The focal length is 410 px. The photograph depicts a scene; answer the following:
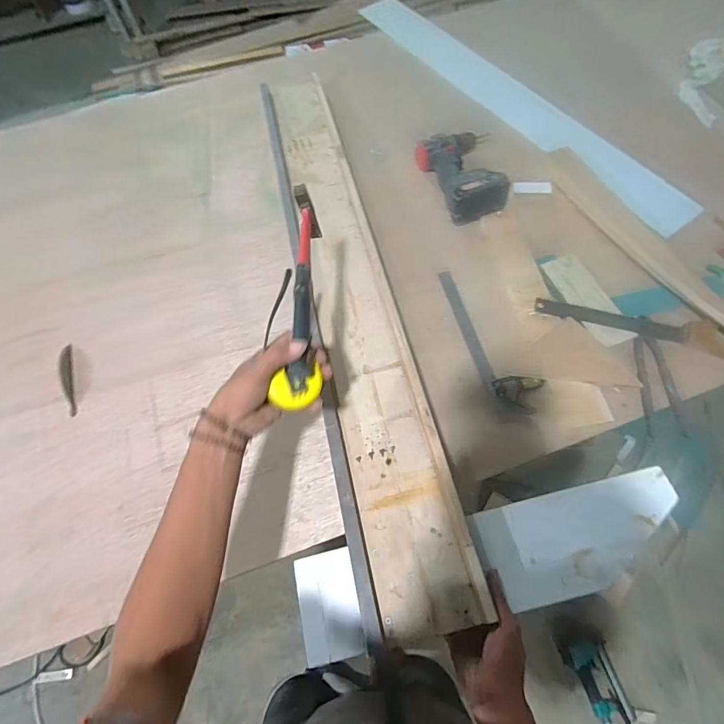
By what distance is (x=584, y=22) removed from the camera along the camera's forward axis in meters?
1.43

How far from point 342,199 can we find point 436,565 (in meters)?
0.71

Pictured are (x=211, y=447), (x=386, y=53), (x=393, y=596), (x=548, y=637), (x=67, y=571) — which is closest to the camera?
(x=211, y=447)

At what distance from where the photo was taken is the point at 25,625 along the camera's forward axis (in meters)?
0.63

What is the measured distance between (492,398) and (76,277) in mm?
964

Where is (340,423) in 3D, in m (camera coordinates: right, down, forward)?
(-0.032, 0.092, 0.611)

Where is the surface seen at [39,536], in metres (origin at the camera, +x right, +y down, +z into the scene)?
(-0.548, 0.297, 0.690)

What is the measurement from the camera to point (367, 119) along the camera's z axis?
1.04 m

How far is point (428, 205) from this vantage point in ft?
3.05

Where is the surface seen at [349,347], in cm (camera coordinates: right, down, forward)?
(-2.1, -2.4, 67.8)

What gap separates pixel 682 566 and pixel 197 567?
165.2cm

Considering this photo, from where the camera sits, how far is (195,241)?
3.007 ft

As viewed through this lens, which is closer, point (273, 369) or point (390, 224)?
point (273, 369)

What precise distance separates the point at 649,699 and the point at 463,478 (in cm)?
120.0

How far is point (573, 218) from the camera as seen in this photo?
90.6 cm

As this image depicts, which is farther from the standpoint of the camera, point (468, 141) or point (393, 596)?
point (468, 141)

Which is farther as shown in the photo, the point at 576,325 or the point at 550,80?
the point at 550,80

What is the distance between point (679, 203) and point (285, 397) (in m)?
0.98

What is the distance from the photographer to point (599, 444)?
4.952 ft

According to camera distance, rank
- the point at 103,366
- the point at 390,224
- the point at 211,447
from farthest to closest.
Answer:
the point at 390,224 → the point at 103,366 → the point at 211,447

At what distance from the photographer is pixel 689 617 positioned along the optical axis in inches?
50.97

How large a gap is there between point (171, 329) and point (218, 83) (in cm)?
83.1

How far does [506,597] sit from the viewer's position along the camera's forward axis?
50.0 cm
